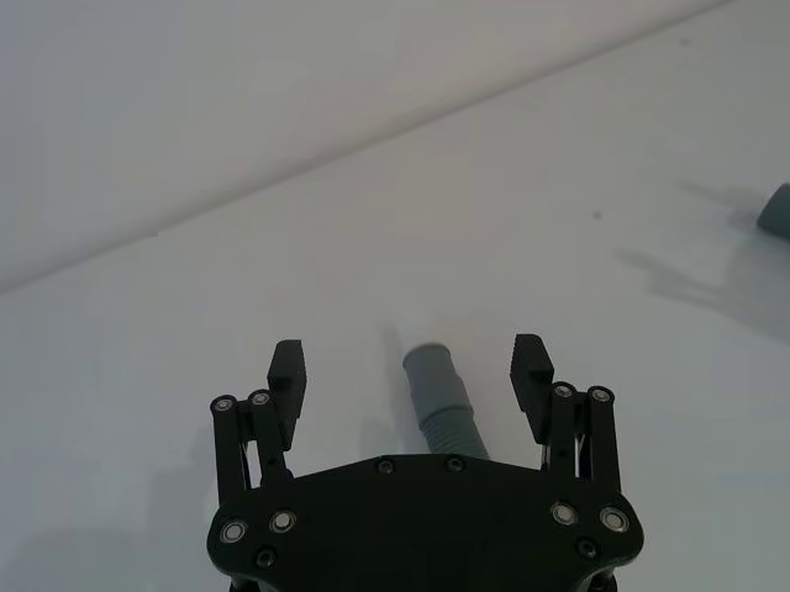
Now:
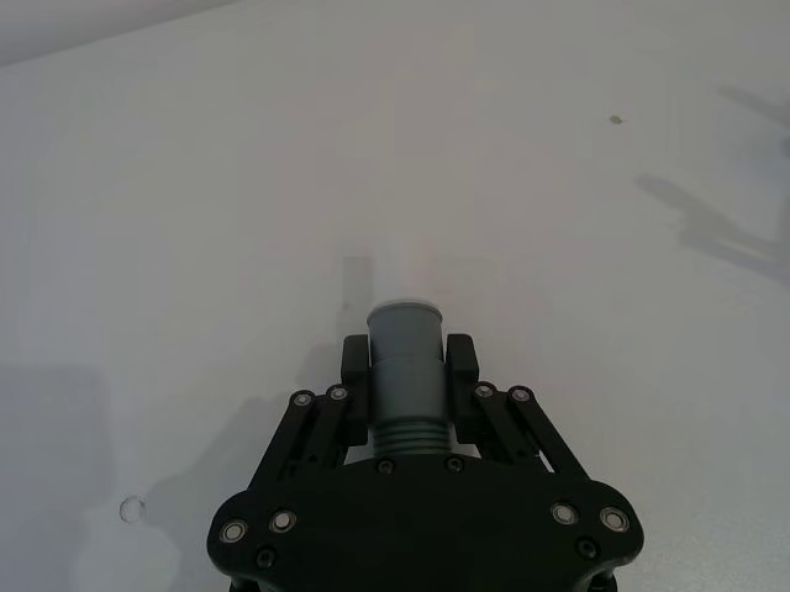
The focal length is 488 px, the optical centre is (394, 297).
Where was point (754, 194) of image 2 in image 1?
[712, 256]
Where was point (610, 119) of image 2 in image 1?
[593, 213]
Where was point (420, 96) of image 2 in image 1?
[453, 214]
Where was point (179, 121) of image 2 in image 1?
[295, 246]
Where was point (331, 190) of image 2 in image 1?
[396, 281]
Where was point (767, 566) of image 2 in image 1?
[727, 516]
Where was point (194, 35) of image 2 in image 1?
[300, 190]
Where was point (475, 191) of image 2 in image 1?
[495, 273]
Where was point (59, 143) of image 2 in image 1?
[223, 266]
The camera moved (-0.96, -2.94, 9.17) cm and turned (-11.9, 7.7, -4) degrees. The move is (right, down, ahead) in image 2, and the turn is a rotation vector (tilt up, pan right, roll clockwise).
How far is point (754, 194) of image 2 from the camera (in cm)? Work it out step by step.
Match in image 1: (712, 256)
Lens distortion: small
Without the rotation = (712, 256) rotated by (11.9, -7.7, 4) degrees = (640, 177)
Disparity in x = 640 - 754 = -114 px
Pixels from centre = 640 - 394 = 246 px
Depth = (focal length * move right - pixels from centre * move ahead) / disparity = (488 * (-0.96) - 246 * 9.17) / (-114) = (-468.48 - 2255.82) / (-114) = -2724.3 / (-114) = 23.9 cm
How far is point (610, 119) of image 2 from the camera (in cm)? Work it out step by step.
Match in image 1: (593, 213)
Lens distortion: small
Without the rotation = (593, 213) rotated by (11.9, -7.7, 4) degrees = (537, 122)
Disparity in x = 537 - 610 = -73 px
Pixels from centre = 537 - 394 = 143 px
Depth = (focal length * move right - pixels from centre * move ahead) / disparity = (488 * (-0.96) - 143 * 9.17) / (-73) = (-468.48 - 1311.31) / (-73) = -1779.79 / (-73) = 24.4 cm
